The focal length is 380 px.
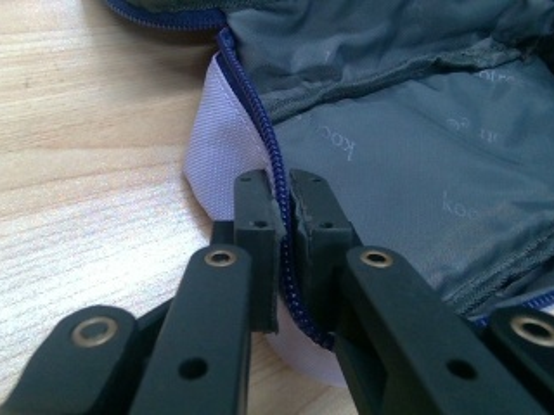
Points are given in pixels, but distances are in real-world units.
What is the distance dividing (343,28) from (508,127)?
0.093 m

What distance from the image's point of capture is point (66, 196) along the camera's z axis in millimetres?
111

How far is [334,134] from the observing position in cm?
13.8

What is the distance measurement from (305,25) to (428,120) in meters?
0.069

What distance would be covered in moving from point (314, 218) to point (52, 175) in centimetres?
8.5

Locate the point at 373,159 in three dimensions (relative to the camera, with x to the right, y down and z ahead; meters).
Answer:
(0.035, -0.017, 0.140)

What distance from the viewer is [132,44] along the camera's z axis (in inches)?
5.61

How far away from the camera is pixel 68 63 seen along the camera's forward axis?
0.427 ft

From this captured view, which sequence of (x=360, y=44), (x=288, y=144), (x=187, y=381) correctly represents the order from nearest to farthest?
(x=187, y=381)
(x=288, y=144)
(x=360, y=44)

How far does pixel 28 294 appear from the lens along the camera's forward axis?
9.7 centimetres

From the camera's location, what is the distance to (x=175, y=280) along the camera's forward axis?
0.367 ft

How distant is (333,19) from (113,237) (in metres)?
0.110

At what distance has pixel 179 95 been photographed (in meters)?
0.139

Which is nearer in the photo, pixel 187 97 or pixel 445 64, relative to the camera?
pixel 187 97

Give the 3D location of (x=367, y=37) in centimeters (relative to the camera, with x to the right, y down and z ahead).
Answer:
(3.7, -7.0, 15.5)

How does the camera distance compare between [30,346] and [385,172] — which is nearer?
[30,346]

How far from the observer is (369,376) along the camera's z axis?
0.069 metres

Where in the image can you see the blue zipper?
[272,163]
